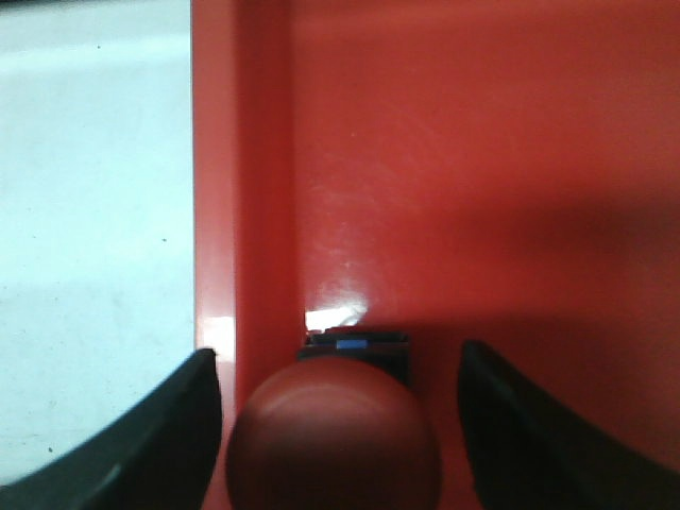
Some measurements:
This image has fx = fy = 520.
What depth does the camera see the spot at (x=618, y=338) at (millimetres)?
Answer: The spot at (x=618, y=338) sits about 158 millimetres away.
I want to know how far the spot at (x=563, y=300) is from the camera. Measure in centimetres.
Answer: Somewhere near 16.1 centimetres.
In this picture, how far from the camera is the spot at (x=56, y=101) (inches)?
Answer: Maybe 7.5 inches.
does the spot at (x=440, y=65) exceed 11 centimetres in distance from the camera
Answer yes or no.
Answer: yes
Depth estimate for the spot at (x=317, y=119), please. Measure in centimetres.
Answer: 17.5 centimetres from the camera.
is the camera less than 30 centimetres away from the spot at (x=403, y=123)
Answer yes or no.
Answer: yes
